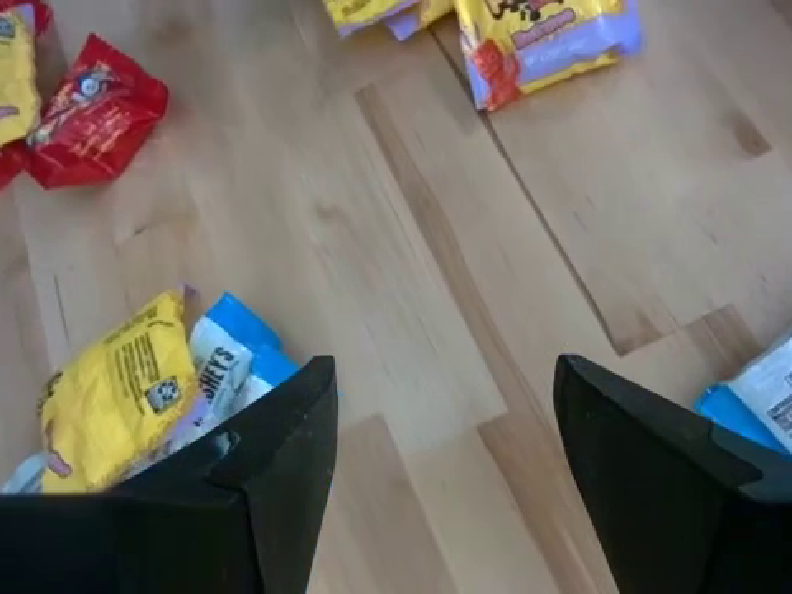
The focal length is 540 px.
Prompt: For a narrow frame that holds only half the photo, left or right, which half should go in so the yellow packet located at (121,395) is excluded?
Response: Right

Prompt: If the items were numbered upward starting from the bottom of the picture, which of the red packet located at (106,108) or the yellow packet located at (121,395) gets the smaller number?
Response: The yellow packet

